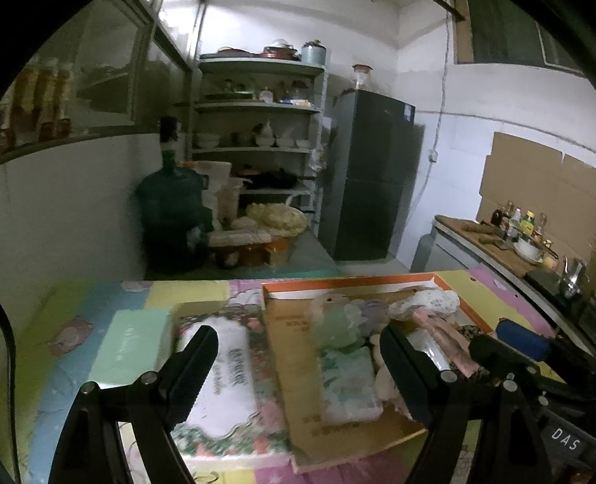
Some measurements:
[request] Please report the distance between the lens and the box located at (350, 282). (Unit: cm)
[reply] It's about 34 centimetres away.
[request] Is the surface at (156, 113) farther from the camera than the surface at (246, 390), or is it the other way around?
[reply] That's the surface at (156, 113).
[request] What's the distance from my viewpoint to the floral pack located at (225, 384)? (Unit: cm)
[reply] About 14 centimetres from the camera.
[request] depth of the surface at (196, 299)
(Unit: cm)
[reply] Around 31 centimetres.
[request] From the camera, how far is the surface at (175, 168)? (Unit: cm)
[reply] It's 79 centimetres away.
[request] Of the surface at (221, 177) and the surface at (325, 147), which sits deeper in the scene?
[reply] That would be the surface at (325, 147).
